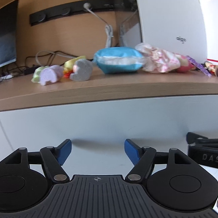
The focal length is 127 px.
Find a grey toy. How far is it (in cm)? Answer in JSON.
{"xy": [81, 70], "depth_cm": 15.1}
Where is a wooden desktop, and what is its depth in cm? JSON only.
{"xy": [80, 90], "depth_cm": 13.7}
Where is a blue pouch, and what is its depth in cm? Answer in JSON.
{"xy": [118, 62], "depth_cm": 16.3}
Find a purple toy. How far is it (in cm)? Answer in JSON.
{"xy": [49, 77], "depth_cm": 16.3}
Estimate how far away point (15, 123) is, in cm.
15.3
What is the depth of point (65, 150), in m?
0.12
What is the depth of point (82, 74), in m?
0.15
